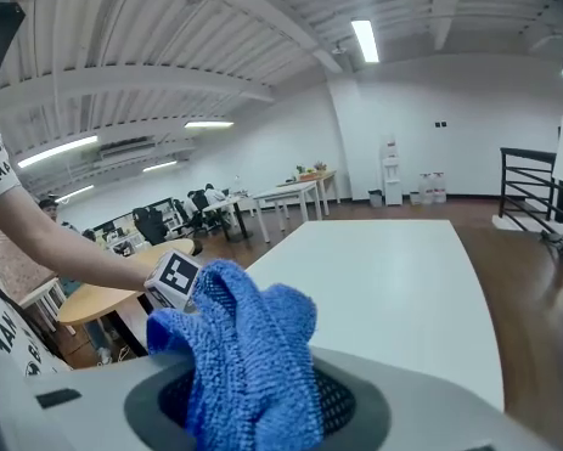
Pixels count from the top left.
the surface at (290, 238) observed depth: 0.76 meters
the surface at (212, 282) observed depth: 0.08 meters
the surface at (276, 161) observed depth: 4.58 meters
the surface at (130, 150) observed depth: 3.60 meters
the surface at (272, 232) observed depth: 3.42 meters
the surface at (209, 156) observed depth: 5.42 meters
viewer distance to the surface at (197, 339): 0.06 meters
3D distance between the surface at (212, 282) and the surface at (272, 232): 3.35 meters
